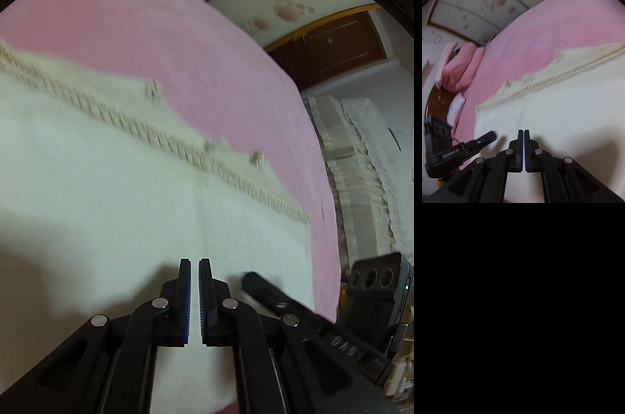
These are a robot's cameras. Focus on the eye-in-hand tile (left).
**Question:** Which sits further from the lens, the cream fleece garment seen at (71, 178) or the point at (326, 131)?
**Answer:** the point at (326, 131)

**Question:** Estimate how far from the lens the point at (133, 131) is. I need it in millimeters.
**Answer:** about 160 millimeters

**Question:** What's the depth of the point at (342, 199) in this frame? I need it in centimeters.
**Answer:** about 116.9 centimeters

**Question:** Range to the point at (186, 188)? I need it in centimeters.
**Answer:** about 19.0 centimeters

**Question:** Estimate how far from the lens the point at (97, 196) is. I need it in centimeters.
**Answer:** about 12.8 centimeters

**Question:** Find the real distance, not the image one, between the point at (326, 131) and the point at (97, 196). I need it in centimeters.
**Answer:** about 177.0 centimeters

